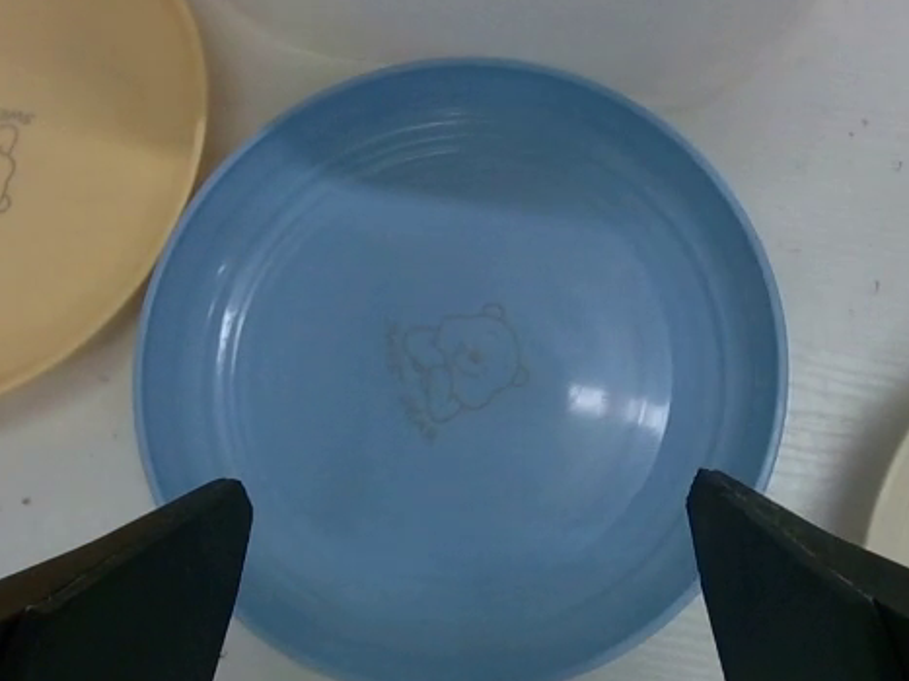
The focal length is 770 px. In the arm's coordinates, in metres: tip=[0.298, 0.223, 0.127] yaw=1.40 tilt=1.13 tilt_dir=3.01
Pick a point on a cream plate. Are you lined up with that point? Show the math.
Cream plate: at (37, 65)
Where the gripper would land, going straight down: (506, 531)
Offset right in the image ≈ -0.175 m
Offset up in the image ≈ 0.177 m
Image right, in the arm's axes = (cos(yaw), sin(yaw)) = (cos(1.40), sin(1.40)) = (0.170, 0.985)
Image up, in the arm's axes = (-sin(yaw), cos(yaw)) = (-0.985, 0.170)
Move = offset right × image right + offset up × image up = -0.175 × (0.170, 0.985) + 0.177 × (-0.985, 0.170) = (-0.204, -0.142) m
Goal = tip + move = (0.298, 0.223) + (-0.204, -0.142) = (0.094, 0.081) m
Length of the move = √((-0.204)² + (-0.142)²) = 0.249 m
Lined up (within 0.02 m)? 0.249 ≥ 0.02, so no
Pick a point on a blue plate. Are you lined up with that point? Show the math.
Blue plate: at (462, 314)
Where the gripper would land, going straight down: (506, 531)
Offset right in the image ≈ -0.014 m
Offset up in the image ≈ 0.073 m
Image right, in the arm's axes = (cos(yaw), sin(yaw)) = (cos(1.40), sin(1.40)) = (0.170, 0.985)
Image up, in the arm's axes = (-sin(yaw), cos(yaw)) = (-0.985, 0.170)
Move = offset right × image right + offset up × image up = -0.014 × (0.170, 0.985) + 0.073 × (-0.985, 0.170) = (-0.074, -0.001) m
Goal = tip + move = (0.298, 0.223) + (-0.074, -0.001) = (0.224, 0.222) m
Length of the move = √((-0.074)² + (-0.001)²) = 0.074 m
Lined up (within 0.02 m)? 0.074 ≥ 0.02, so no
